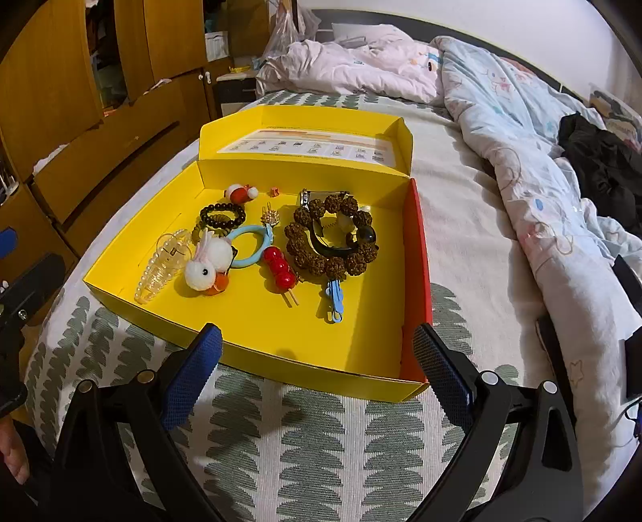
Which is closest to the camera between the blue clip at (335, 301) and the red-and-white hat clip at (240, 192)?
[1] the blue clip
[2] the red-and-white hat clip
1
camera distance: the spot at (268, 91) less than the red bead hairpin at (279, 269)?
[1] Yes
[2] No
2
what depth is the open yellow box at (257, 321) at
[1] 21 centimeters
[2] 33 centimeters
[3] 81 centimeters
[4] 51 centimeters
1
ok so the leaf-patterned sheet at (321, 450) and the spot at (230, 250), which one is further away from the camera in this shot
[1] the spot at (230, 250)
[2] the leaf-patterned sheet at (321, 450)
1
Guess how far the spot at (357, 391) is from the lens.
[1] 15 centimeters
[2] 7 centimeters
1
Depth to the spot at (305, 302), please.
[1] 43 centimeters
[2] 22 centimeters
2
